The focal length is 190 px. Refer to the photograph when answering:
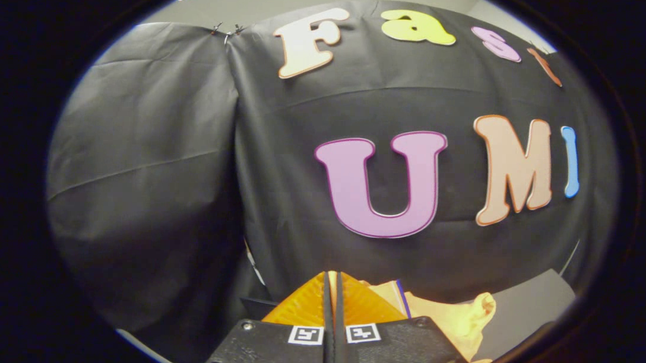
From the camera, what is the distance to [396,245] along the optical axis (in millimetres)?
442

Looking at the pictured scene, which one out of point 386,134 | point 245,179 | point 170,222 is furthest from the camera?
point 245,179

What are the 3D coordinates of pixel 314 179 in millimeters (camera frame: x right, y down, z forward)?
(-20, -6, 489)

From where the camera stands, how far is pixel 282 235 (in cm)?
53.2

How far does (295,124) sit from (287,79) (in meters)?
0.158

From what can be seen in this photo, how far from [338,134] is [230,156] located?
0.941 ft

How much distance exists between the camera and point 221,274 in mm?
427

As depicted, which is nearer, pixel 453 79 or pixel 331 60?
pixel 453 79

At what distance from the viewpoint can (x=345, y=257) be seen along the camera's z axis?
19.46 inches

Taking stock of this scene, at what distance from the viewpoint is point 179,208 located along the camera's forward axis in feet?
1.075

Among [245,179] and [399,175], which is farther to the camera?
[245,179]

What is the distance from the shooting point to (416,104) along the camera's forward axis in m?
0.373

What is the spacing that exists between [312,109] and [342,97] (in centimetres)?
8.2

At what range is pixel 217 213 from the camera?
434 millimetres

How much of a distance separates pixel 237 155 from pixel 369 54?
464 mm

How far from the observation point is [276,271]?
538 mm

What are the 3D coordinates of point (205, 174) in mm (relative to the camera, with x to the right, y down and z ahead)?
(-278, -24, 402)
